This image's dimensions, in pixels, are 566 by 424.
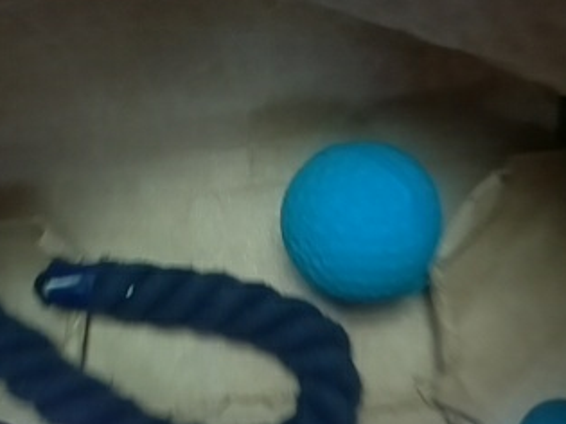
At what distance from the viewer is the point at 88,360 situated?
0.160 m

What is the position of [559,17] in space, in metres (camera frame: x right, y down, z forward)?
(0.048, -0.034, 0.104)

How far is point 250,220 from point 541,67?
0.084 m

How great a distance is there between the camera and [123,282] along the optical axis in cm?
15.8

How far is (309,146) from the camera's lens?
0.577 ft

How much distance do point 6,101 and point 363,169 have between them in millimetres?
97

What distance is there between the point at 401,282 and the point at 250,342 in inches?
1.78

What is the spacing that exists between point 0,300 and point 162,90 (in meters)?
0.075

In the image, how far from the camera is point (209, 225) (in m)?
0.170

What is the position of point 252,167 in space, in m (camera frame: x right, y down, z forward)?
(-0.009, -0.013, 0.174)

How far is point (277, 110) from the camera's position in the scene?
0.174m

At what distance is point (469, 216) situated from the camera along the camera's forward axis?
15.9 cm

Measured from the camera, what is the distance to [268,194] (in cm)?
17.2

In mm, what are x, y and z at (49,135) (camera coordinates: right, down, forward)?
(-67, -22, 167)

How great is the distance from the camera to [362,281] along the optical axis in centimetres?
14.2

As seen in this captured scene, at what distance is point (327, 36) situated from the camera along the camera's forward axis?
163mm

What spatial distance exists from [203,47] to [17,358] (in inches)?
3.81

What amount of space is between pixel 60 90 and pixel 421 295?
115 millimetres
